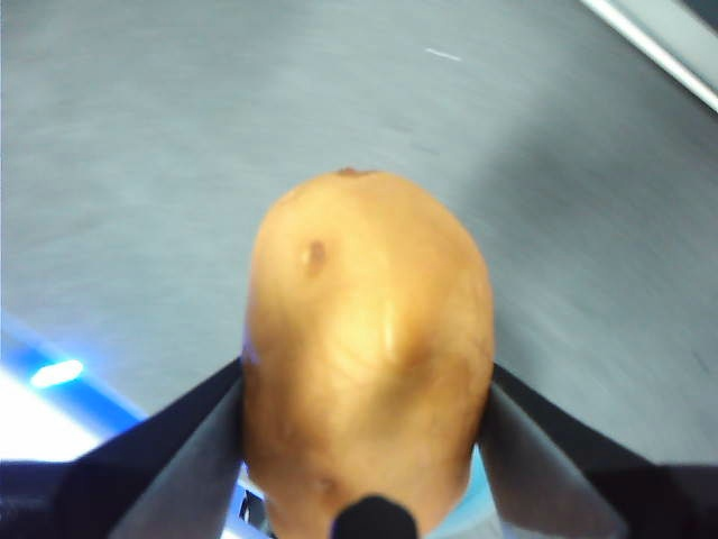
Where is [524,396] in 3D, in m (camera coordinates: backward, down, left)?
(-0.107, 0.027, -0.033)

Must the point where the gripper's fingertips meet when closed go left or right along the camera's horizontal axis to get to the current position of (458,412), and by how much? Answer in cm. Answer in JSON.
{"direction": "right", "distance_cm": 1.8}

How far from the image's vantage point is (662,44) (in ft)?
1.013

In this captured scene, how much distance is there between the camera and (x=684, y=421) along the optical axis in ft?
1.167

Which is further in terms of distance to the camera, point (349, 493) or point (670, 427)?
point (670, 427)

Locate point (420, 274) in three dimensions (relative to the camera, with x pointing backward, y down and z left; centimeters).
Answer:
(-9.1, 0.1, -0.9)

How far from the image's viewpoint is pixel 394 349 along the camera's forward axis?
3.41 inches

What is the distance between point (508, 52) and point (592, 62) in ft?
0.189

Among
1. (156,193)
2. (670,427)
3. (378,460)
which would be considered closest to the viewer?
(378,460)

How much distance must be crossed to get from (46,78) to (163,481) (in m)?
0.338

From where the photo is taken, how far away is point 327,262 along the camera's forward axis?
0.093m

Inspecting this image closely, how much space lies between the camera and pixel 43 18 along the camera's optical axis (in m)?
0.322

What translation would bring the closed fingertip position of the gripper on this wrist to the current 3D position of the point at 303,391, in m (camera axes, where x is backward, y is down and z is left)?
(0.043, -0.004, 0.011)

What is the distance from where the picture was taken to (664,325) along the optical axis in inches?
13.87

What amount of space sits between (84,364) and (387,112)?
0.259 m

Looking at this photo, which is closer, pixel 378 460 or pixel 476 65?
pixel 378 460

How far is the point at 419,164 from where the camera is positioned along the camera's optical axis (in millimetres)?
339

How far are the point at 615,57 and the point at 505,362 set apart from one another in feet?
0.718

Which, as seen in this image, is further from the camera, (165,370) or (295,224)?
(165,370)

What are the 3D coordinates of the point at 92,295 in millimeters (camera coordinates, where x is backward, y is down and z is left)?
(-332, 18, 180)

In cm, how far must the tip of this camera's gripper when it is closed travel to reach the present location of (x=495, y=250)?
23.1

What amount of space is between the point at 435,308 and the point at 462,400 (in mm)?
22

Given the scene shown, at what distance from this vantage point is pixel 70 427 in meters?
0.334

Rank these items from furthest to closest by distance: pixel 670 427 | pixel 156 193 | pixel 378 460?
1. pixel 670 427
2. pixel 156 193
3. pixel 378 460

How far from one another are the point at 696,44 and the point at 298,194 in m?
0.301

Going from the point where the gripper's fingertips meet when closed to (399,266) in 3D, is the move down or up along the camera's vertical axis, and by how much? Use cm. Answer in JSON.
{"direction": "up", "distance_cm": 2.6}

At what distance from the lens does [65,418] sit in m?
0.334
